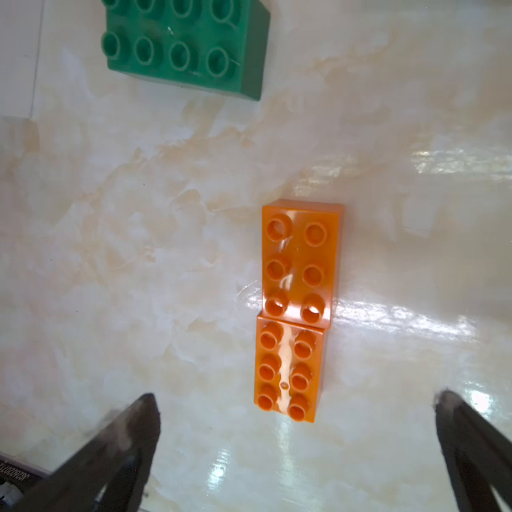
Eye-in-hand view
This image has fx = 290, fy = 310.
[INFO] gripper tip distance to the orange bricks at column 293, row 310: 39 millimetres
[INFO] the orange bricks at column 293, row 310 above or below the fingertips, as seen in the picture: above
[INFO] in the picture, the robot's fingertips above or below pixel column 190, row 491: above
